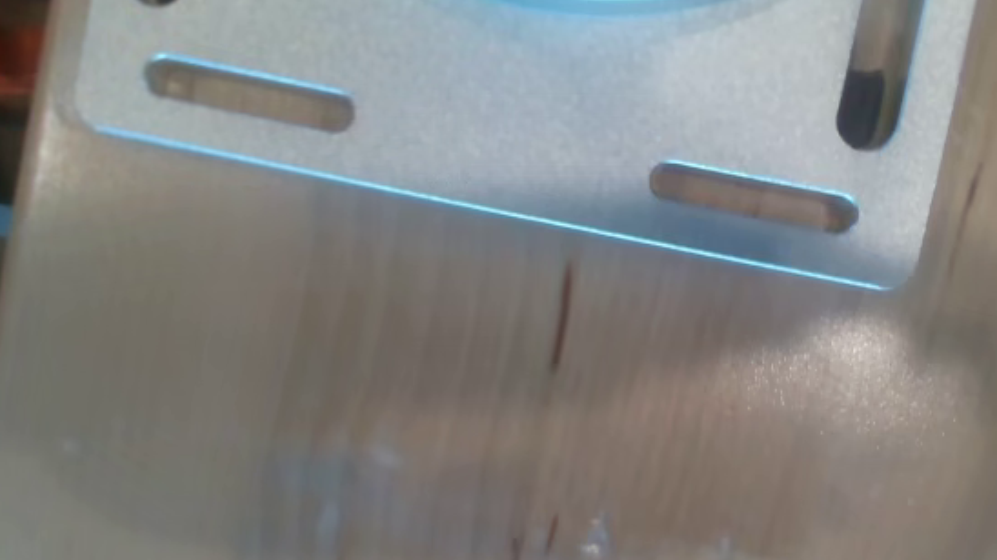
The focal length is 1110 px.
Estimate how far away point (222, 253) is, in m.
0.167
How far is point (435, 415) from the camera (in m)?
0.170
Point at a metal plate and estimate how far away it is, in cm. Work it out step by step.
Pixel: (526, 100)
Edges: (86, 121), (948, 121)
Size in the image = 948 - 86 = 862 px
True size: about 12.5 cm
Distance from the camera = focal length * true size / size in the image = 1110 * 12.5 / 862 = 16.1 cm
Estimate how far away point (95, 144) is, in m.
0.165
